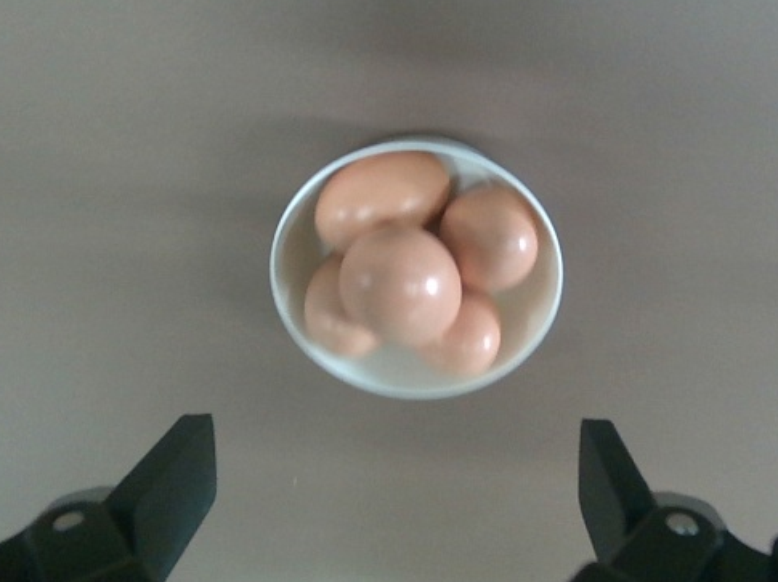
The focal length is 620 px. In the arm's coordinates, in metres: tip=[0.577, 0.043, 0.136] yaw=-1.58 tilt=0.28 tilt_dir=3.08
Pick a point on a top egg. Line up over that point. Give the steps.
Top egg: pixel (400, 282)
Going straight down, the gripper lands at: (416, 297)
Error right in the picture ≈ -0.006 m
Error up in the picture ≈ 0.005 m
Picture right, in the arm's axes = (cos(yaw), sin(yaw)) = (cos(-1.58), sin(-1.58)) = (-0.009, -1.000)
Picture up, in the arm's axes = (-sin(yaw), cos(yaw)) = (1.000, -0.009)
Move = error right × picture right + error up × picture up = -0.006 × (-0.009, -1.000) + 0.005 × (1.000, -0.009) = (0.005, 0.006) m
Goal = tip + move = (0.577, 0.043) + (0.005, 0.006) = (0.582, 0.049) m
Distance to move = √(0.005² + 0.006²) = 0.008 m
Lined up before moving (within 0.02 m)? 0.008 < 0.02, so yes
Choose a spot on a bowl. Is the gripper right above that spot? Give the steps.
Bowl: pixel (411, 383)
Going straight down, the gripper lands at: (416, 297)
Error right in the picture ≈ -0.005 m
Error up in the picture ≈ -0.062 m
Picture right, in the arm's axes = (cos(yaw), sin(yaw)) = (cos(-1.58), sin(-1.58)) = (-0.009, -1.000)
Picture up, in the arm's axes = (-sin(yaw), cos(yaw)) = (1.000, -0.009)
Move = error right × picture right + error up × picture up = -0.005 × (-0.009, -1.000) + (-0.062) × (1.000, -0.009) = (-0.062, 0.006) m
Goal = tip + move = (0.577, 0.043) + (-0.062, 0.006) = (0.515, 0.049) m
Distance to move = √((-0.062)² + 0.006²) = 0.062 m
Lined up (within 0.02 m)? 0.062 ≥ 0.02, so no
